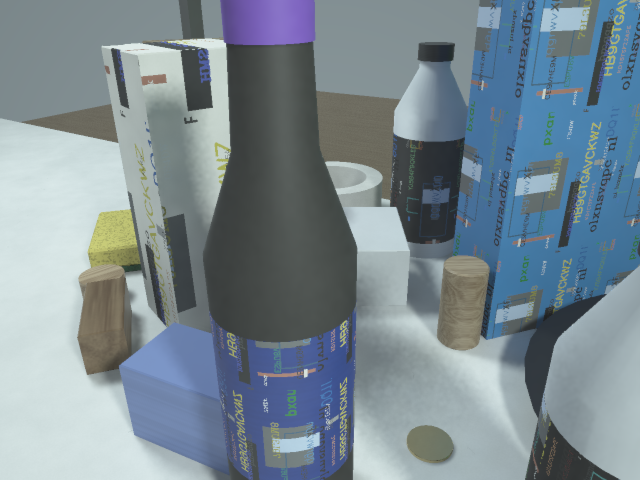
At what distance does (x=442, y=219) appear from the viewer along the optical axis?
0.48 m

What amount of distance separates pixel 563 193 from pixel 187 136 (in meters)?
0.24

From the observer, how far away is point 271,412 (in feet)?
0.67

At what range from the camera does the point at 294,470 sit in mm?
216

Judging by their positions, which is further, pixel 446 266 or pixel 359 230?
pixel 359 230

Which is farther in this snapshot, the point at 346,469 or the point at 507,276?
the point at 507,276

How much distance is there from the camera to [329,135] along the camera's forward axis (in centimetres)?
394.8

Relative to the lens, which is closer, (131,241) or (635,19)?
(635,19)

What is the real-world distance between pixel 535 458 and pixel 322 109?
4.80m

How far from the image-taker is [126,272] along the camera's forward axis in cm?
47.6

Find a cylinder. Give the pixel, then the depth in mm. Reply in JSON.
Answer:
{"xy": [462, 302], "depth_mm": 349}

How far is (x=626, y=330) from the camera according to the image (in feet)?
0.48

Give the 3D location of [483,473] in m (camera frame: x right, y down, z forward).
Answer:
(0.085, 0.122, 0.274)

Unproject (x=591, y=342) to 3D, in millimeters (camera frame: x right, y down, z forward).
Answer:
(80, 30, 155)

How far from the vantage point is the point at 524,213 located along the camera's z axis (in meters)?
0.34

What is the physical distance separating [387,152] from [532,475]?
11.214 ft

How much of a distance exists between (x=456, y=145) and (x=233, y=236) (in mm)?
319

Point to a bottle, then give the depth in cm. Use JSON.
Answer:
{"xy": [429, 153], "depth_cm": 45.0}

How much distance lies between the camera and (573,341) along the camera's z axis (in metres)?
0.16
